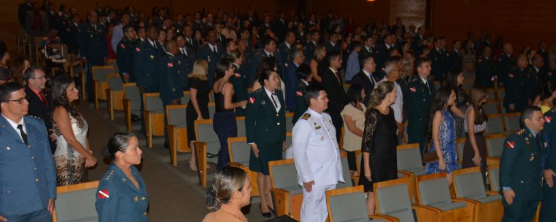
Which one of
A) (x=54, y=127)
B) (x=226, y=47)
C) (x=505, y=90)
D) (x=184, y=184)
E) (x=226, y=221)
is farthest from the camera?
(x=505, y=90)

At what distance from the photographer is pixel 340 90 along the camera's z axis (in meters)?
6.86

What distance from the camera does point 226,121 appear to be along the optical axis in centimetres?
611

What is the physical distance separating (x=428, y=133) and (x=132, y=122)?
15.0 feet

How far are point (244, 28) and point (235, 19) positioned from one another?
187 cm

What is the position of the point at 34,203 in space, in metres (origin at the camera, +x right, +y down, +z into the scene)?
(-1.58, 0.60, 3.71)

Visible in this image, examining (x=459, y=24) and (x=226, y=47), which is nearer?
(x=226, y=47)

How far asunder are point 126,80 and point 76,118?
4612mm

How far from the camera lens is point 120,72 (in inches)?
362

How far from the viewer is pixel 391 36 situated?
12.2 metres

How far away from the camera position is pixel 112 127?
28.2 ft

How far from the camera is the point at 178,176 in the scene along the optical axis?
6761mm

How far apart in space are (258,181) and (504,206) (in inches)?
92.1

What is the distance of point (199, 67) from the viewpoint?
6.48 metres

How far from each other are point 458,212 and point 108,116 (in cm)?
582

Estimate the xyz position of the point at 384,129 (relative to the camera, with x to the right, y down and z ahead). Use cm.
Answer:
(93, 16, 499)

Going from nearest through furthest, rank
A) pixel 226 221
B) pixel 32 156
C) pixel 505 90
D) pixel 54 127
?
pixel 226 221
pixel 32 156
pixel 54 127
pixel 505 90

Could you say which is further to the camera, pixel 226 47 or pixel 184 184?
pixel 226 47

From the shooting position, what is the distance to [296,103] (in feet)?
22.1

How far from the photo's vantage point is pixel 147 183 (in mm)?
6467

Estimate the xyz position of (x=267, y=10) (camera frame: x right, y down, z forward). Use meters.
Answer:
(-0.39, -3.60, 20.42)

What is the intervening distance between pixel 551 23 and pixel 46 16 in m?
12.8
